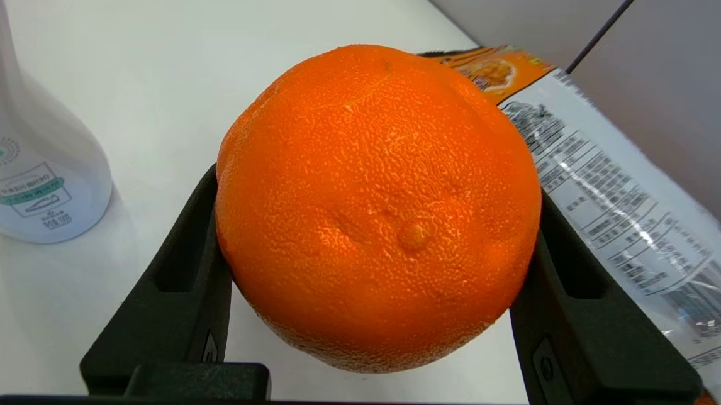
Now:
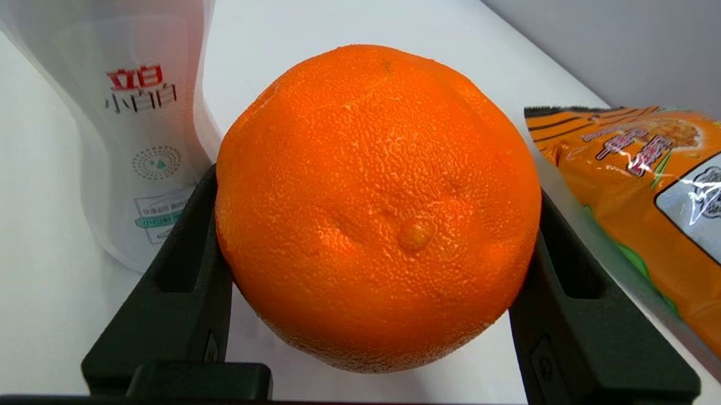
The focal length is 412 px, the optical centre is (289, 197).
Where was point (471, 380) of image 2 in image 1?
hidden
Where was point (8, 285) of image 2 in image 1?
out of view
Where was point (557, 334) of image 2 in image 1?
on the gripper
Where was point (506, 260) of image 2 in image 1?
on the gripper
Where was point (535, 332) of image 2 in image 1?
on the gripper
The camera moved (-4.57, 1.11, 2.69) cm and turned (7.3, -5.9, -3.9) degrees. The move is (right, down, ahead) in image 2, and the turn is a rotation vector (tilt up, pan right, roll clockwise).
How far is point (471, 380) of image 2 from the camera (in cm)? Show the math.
Match in image 1: hidden, so can't triangulate
Estimated depth ≈ 16.2 cm
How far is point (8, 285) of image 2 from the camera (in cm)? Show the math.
Match in image 1: out of view, so can't triangulate
Estimated depth ≈ 15.5 cm
